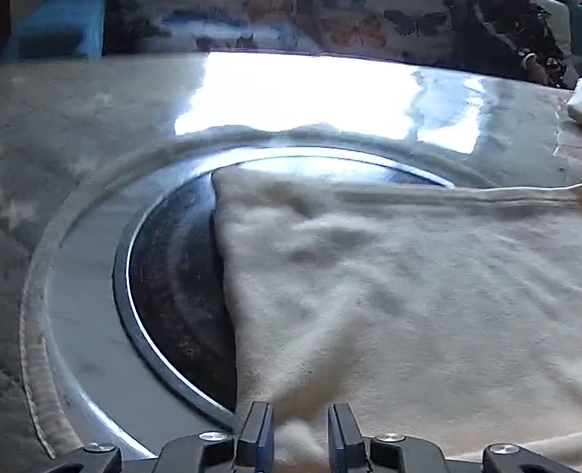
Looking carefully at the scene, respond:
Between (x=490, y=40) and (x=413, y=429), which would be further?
(x=490, y=40)

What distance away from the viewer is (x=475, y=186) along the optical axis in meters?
0.345

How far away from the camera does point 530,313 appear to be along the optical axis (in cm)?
24.0

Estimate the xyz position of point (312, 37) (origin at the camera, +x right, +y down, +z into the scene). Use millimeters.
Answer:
(71, -680, 1698)

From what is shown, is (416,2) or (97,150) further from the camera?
(416,2)

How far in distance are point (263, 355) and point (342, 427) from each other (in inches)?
3.02

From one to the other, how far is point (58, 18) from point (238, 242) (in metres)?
1.164

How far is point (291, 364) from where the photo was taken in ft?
0.623

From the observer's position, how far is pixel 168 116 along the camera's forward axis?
14.91 inches

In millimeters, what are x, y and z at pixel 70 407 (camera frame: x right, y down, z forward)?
(-81, 60, 170)

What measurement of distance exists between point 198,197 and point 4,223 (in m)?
0.111

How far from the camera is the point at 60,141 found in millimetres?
334

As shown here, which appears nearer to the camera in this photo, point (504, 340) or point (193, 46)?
point (504, 340)

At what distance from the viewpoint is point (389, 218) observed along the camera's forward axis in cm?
29.4

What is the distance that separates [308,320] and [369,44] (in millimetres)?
1706

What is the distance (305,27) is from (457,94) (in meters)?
1.322

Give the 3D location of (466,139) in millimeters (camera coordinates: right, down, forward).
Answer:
(146, -83, 416)

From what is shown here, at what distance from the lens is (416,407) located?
186 millimetres

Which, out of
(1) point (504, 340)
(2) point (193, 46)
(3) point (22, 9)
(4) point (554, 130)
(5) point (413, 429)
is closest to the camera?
(5) point (413, 429)

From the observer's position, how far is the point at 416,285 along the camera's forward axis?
247 mm

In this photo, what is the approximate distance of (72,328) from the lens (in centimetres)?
20.3

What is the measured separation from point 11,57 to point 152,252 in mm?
988

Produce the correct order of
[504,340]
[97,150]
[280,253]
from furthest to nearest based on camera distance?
[97,150] → [280,253] → [504,340]
